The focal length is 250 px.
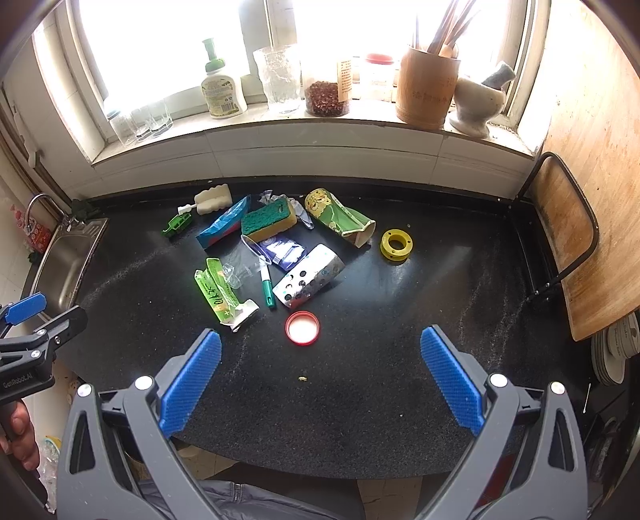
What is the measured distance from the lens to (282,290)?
37.5 cm

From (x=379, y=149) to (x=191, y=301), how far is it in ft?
1.435

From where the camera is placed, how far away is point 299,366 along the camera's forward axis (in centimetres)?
34.3

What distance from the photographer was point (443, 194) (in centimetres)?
45.2

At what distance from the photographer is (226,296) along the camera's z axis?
1.193 ft

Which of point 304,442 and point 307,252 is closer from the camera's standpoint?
point 304,442

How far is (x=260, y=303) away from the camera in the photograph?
0.395m

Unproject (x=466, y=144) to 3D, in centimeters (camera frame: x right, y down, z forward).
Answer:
(26.3, -21.6, 35.3)

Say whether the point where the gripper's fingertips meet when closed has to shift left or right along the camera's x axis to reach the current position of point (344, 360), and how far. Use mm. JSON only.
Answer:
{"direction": "right", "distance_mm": 32}

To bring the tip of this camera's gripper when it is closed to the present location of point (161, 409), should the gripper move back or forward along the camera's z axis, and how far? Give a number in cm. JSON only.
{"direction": "back", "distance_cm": 7.0}

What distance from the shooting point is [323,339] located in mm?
362

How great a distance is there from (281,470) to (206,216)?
1.683 feet

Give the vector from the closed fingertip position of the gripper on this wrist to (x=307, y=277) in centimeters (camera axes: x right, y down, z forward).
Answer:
(-2.3, -1.5, 24.4)

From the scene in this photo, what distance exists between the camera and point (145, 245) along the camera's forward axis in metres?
0.476

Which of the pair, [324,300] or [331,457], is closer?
[331,457]

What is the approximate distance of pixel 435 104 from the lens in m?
0.296

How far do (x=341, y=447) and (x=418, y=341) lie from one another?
0.655ft

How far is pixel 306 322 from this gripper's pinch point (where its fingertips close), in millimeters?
245

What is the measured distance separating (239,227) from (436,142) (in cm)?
41.0

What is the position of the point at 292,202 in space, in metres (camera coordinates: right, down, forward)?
(-0.057, -0.118, 0.467)

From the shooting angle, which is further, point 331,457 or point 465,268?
point 465,268

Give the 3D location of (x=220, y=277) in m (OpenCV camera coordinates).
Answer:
(-0.168, 0.024, 0.383)

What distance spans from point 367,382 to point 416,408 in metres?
0.087

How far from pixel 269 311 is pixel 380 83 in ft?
1.415

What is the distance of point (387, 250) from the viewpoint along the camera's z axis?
412mm
